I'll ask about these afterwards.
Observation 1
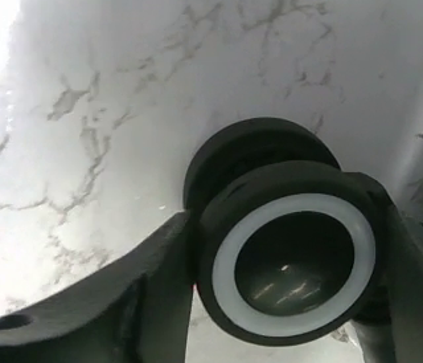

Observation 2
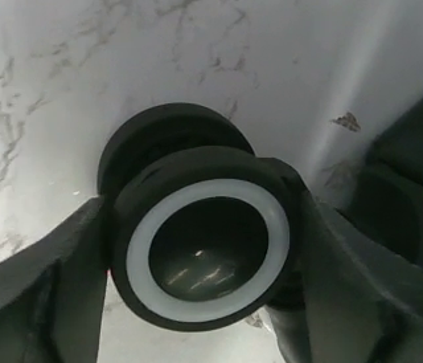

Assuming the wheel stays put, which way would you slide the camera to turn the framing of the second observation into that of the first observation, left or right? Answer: Left.
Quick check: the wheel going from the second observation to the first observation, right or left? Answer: Right.
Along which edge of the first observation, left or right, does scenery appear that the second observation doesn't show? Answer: Left.
